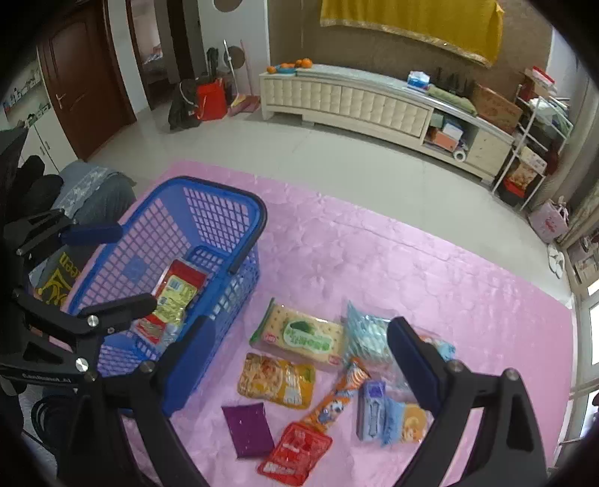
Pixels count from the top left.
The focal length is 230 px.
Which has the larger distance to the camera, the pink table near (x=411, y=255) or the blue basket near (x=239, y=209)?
I think the pink table.

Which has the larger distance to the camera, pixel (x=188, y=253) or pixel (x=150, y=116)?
I think pixel (x=150, y=116).

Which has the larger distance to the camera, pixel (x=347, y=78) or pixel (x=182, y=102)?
I think pixel (x=182, y=102).

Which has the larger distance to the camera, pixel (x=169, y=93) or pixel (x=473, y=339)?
I think pixel (x=169, y=93).

